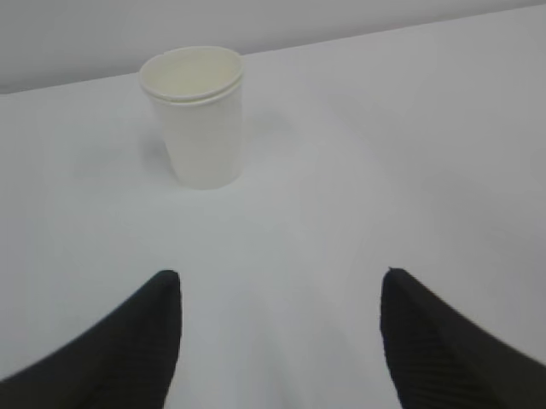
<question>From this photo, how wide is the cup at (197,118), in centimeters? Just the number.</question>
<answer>5.7</answer>
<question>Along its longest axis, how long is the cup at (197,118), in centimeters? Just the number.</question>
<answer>10.2</answer>
